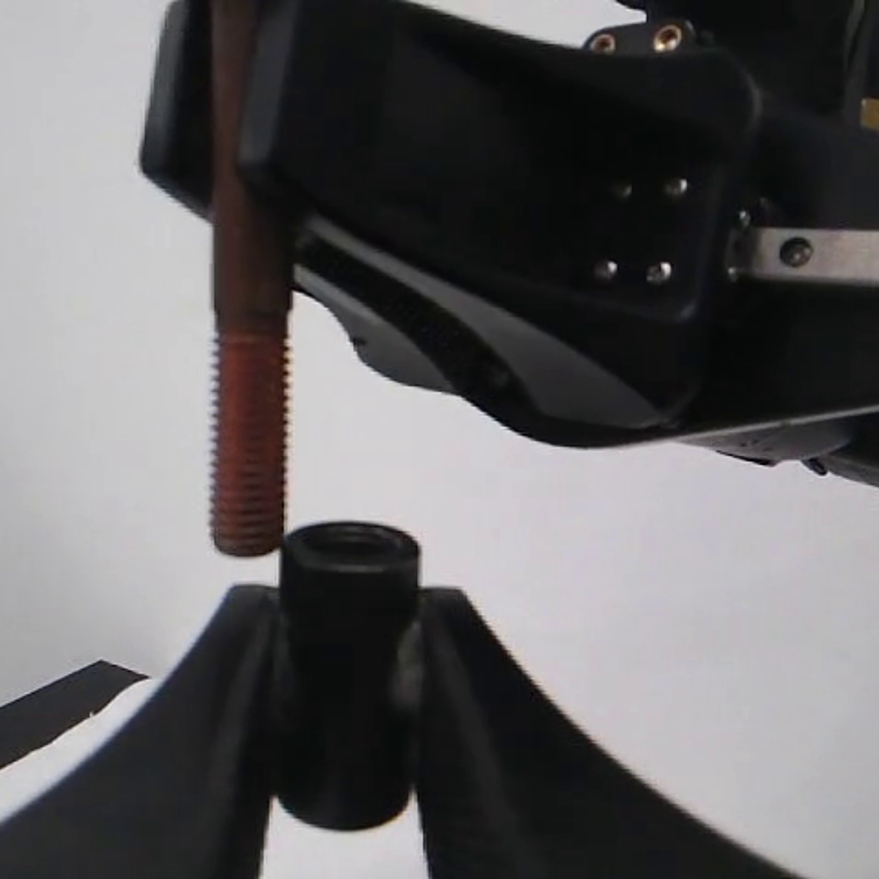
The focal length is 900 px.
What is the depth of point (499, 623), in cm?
72.0
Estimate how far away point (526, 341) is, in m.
0.12
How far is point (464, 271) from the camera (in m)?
0.11
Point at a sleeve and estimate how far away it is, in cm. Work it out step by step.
Position in the image: (350, 632)
Endpoints: (349, 522), (349, 830)
Size in the image = 830 - 522 = 308 px
Physical size: about 3.5 cm
Distance = focal length * physical size / size in the image = 900 * 3.5 / 308 = 10.2 cm
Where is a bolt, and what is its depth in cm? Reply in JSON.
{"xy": [248, 420], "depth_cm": 8.9}
